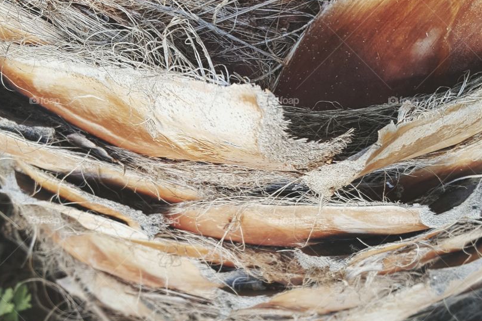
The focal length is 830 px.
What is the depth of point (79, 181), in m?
0.45
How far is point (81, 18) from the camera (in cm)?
39.1
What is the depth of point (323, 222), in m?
0.43
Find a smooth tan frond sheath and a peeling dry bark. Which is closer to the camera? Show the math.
Smooth tan frond sheath: pixel (304, 220), depth ≈ 42.8 cm
Peeling dry bark: pixel (165, 113), depth ≈ 37.3 cm
Comparison: 37.3 < 42.8
Answer: peeling dry bark
